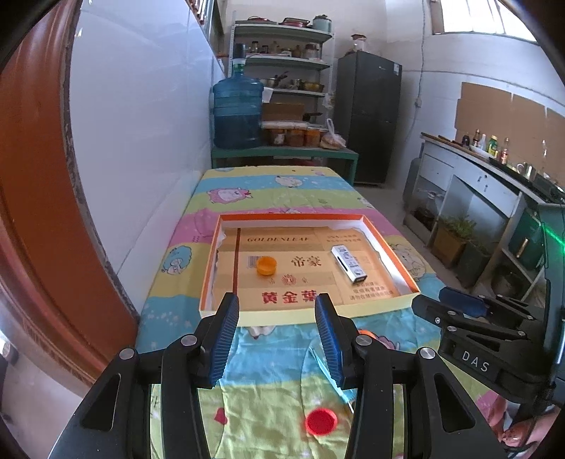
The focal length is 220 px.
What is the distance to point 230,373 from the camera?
7.93 inches

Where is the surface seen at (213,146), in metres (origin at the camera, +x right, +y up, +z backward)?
(-0.347, 0.506, -1.046)

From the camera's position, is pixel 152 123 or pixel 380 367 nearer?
pixel 380 367

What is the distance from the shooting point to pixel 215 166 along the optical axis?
3.493ft

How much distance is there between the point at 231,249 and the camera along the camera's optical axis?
0.37 metres

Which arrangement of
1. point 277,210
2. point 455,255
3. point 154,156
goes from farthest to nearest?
point 455,255, point 277,210, point 154,156

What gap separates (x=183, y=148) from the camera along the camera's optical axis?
496mm

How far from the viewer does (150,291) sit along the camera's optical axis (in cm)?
28.1

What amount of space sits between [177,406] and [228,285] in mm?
262

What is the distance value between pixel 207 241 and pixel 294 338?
24.4cm

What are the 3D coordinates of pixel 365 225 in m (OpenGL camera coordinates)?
(0.183, 0.035, -0.433)

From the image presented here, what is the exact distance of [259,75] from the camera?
1.82 meters

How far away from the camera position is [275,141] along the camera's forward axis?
1.10 m

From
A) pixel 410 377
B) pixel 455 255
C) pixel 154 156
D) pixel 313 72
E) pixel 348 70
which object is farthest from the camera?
pixel 313 72

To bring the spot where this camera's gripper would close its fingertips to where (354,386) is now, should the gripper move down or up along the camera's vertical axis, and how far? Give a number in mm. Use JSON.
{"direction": "down", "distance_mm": 18}

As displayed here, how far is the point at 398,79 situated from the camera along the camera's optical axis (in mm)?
1524

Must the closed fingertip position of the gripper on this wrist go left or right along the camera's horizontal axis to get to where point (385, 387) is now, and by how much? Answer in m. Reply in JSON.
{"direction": "right", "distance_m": 0.034}

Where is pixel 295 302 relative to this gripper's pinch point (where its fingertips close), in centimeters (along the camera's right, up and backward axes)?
(2.4, -4.7, -15.9)

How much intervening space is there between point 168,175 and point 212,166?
722 mm

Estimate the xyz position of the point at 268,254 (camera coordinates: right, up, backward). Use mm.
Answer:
(-17, -20, -358)

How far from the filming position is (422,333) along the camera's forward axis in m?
0.24

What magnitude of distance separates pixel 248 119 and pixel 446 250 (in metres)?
1.45

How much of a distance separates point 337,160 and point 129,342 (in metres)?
2.47

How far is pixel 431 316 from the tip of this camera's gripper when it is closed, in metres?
0.13

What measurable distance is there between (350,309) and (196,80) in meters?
0.78

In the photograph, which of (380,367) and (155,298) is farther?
(155,298)

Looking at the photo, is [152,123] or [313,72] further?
[313,72]
